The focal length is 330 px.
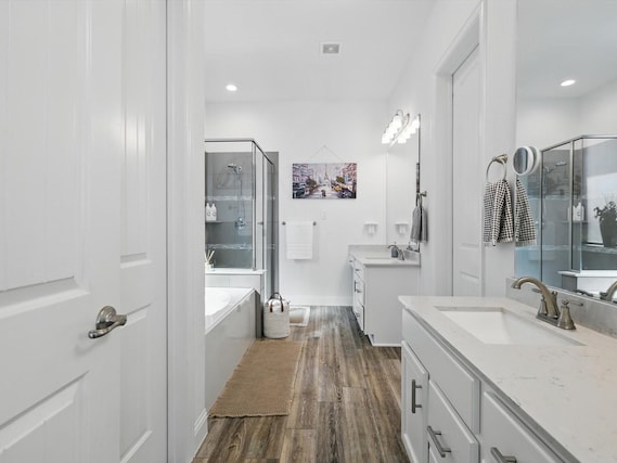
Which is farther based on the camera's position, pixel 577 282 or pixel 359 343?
pixel 359 343

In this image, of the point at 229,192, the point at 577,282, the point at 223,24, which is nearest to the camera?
the point at 577,282

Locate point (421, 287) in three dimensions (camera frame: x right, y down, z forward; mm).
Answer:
(991, 495, 2855)

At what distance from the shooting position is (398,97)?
3763 mm

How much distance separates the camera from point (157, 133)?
4.47ft

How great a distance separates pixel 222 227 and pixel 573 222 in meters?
2.89

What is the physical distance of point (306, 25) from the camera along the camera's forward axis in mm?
2772

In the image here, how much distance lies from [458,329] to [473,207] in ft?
4.03

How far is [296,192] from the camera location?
4.38 m

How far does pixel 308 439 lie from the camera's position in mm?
1675

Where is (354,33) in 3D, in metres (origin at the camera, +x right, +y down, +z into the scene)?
(0.40, -1.75, 2.87)

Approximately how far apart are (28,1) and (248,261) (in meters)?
2.80

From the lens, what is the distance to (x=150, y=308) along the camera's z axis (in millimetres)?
1301

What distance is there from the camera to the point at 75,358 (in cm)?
76

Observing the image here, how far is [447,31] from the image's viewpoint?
2.23 metres

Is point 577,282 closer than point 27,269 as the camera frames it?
No

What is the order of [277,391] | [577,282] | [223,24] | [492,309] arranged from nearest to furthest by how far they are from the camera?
1. [577,282]
2. [492,309]
3. [277,391]
4. [223,24]

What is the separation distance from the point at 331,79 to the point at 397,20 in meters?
1.18

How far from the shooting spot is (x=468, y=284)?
6.92 feet

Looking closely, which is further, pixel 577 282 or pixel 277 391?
pixel 277 391

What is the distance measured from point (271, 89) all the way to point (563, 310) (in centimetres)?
381

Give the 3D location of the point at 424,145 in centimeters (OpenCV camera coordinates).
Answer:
(98, -73, 276)

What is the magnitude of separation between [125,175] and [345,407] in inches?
68.5
